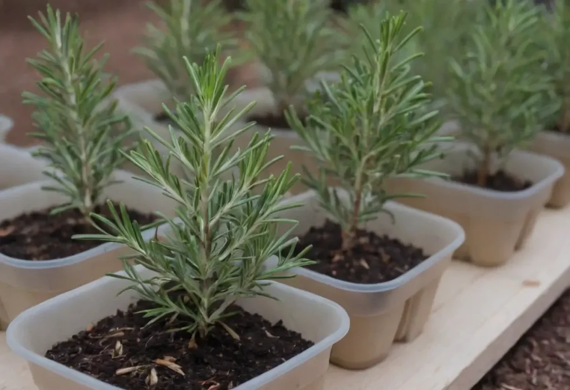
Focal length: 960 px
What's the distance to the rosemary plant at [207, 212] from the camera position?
0.35 m.
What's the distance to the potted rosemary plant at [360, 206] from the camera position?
0.44 m.
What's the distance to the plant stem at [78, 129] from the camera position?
0.43 m.
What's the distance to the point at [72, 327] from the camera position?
0.37 m.
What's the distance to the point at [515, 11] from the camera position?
0.49 m.
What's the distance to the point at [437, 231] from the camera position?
0.45 m.
